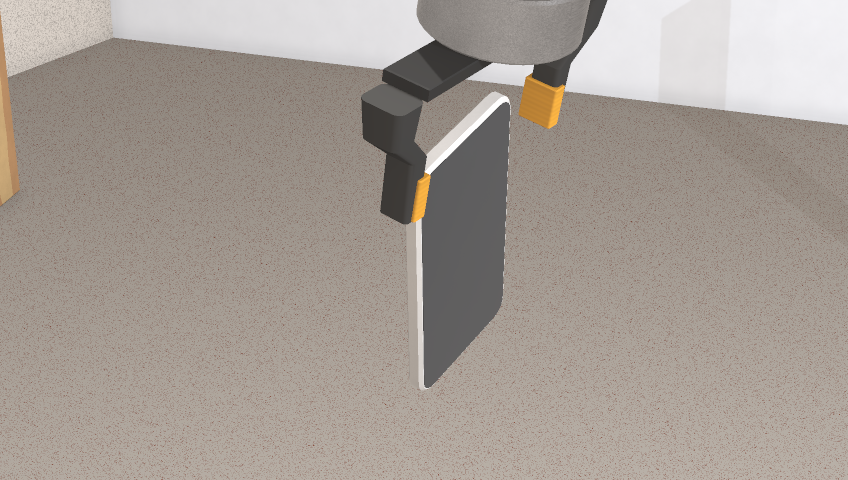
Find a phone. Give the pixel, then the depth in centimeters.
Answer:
(458,241), 70.1 centimeters

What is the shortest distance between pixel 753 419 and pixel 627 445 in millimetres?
191

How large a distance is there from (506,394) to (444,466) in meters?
0.221

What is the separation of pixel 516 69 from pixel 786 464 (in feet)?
5.899

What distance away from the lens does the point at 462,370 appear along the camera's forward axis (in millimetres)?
2335

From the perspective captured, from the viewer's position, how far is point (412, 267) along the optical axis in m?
0.682

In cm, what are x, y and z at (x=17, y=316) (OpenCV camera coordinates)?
(-63.7, 12.0, 253.6)

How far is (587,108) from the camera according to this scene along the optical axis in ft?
11.642

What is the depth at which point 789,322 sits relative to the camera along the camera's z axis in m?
2.476

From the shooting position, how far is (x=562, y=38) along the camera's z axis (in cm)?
62.6

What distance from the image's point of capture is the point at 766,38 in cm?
342.7

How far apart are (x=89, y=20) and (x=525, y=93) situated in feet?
11.586

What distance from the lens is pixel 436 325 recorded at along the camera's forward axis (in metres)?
0.721

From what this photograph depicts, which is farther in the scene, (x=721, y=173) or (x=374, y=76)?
(x=374, y=76)

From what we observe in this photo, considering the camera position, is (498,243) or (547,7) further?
(498,243)

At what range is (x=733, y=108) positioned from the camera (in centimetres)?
351.2

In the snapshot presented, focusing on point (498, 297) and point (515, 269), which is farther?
point (515, 269)

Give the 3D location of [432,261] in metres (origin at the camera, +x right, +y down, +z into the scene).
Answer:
(0.004, 0.009, 0.687)
